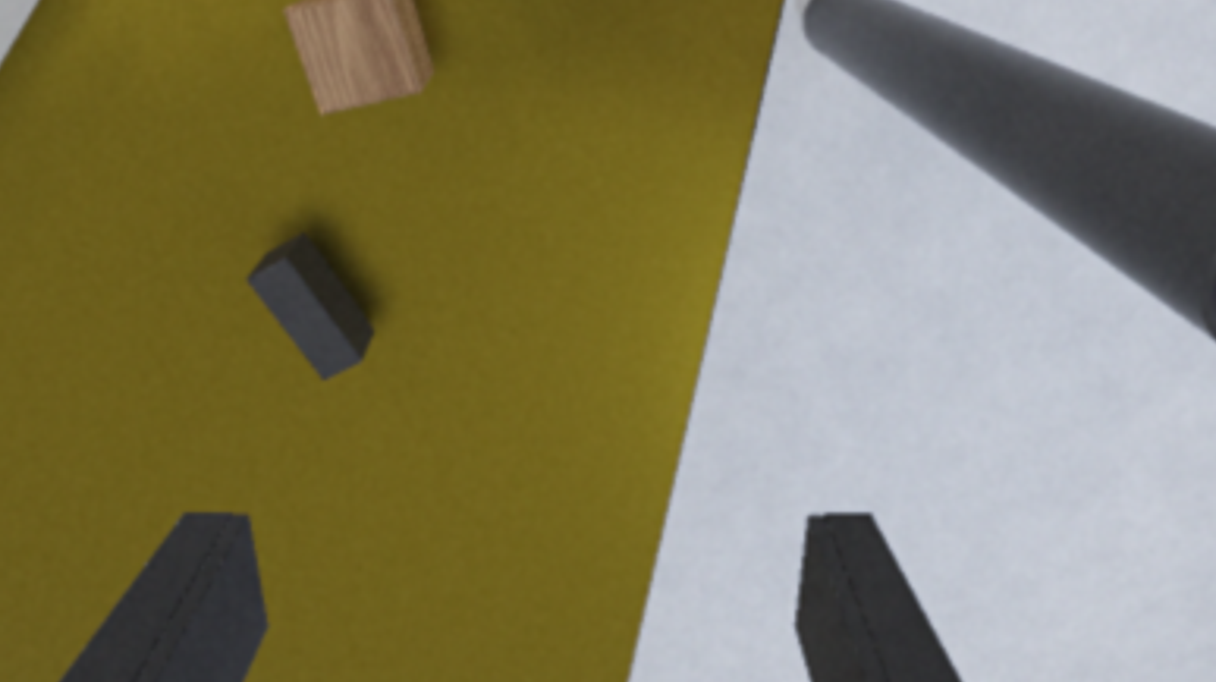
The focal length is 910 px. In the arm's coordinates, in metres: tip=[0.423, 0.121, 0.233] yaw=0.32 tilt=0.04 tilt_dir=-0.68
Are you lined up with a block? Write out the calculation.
Block: at (359, 45)
Going straight down, the gripper lands at: (554, 86)
Error right in the picture ~ -0.071 m
Error up in the picture ~ 0.024 m
Picture right, in the arm's axes = (cos(yaw), sin(yaw)) = (cos(0.32), sin(0.32)) = (0.949, 0.315)
Picture up, in the arm's axes = (-sin(yaw), cos(yaw)) = (-0.315, 0.949)
Move = error right * picture right + error up * picture up = -0.071 * (0.949, 0.315) + 0.024 * (-0.315, 0.949) = (-0.075, 0.000) m
New position = tip + move = (0.423, 0.121) + (-0.075, 0.000) = (0.348, 0.121) m
Distance to move = sqrt((-0.075)**2 + 0.000**2) = 0.075 m
Lined up (within 0.02 m)? 0.075 >= 0.02, so no
